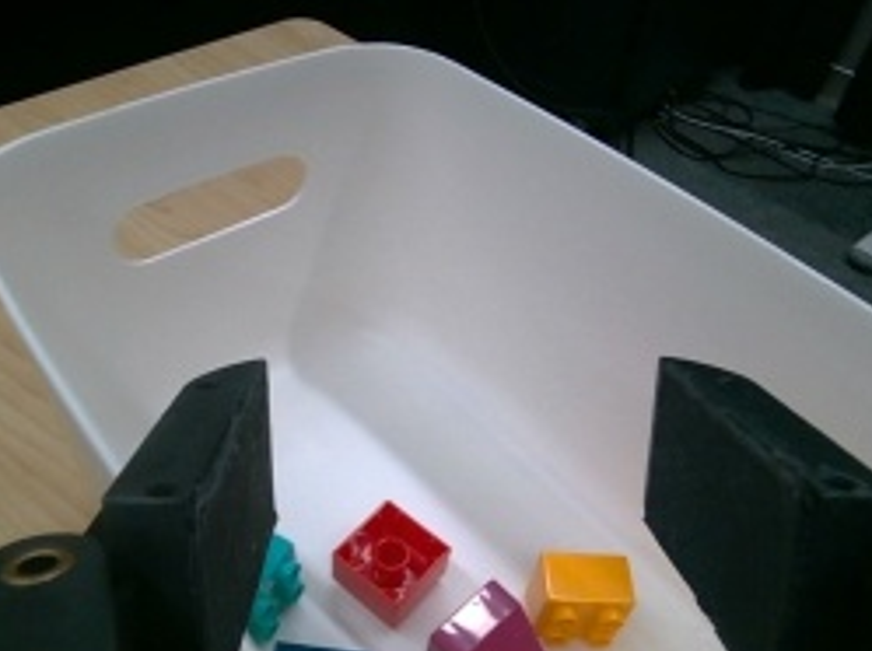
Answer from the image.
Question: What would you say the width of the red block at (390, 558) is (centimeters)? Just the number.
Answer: 3.3

